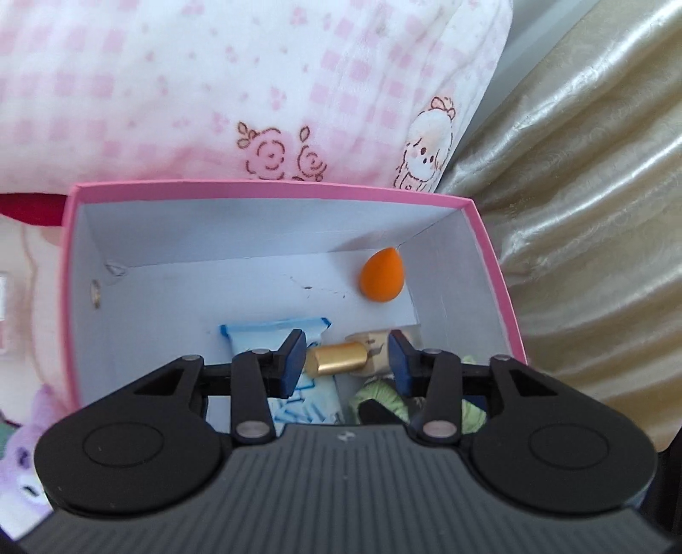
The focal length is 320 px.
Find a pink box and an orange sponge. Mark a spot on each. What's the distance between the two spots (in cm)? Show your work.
Pink box: at (162, 262), depth ≈ 21.0 cm
Orange sponge: at (382, 275), depth ≈ 27.0 cm
Difference across the image ≈ 16.9 cm
Depth difference = 27.0 − 21.0 = 6.0 cm
Total distance = √(difference across the image² + depth difference²) = √(16.9² + 6.0²) = 17.9 cm
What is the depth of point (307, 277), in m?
0.27
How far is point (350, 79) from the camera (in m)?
0.22
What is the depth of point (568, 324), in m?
0.44
